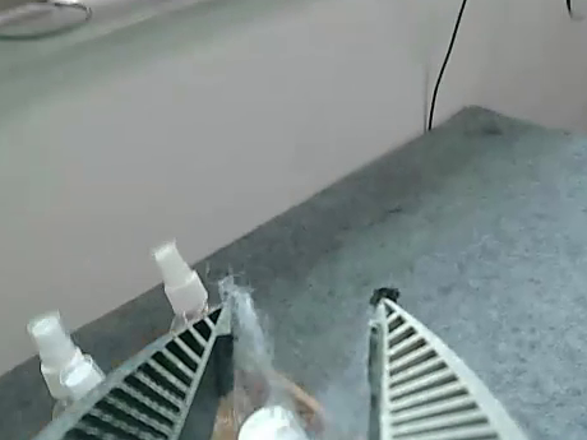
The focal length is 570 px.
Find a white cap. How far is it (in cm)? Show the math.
Pixel: (186, 293)
Edge pixels: (165, 286), (195, 272)
Size in the image = sqrt((195 - 165)^2 + (286 - 272)^2) = 33 px
Actual size: about 2.0 cm
Depth = focal length * actual size / size in the image = 570 * 2.0 / 33 = 34.5 cm
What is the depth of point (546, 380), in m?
0.391
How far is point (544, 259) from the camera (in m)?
0.494
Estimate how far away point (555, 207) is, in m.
0.554
